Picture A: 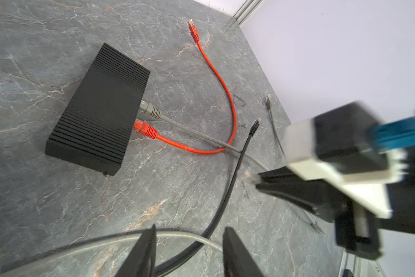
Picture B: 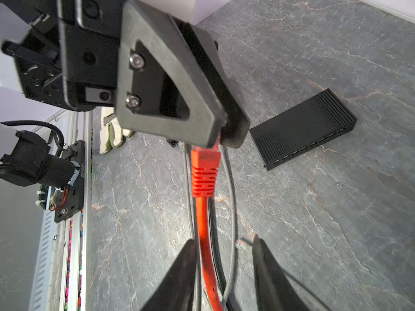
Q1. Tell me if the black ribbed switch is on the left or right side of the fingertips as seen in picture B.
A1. Right.

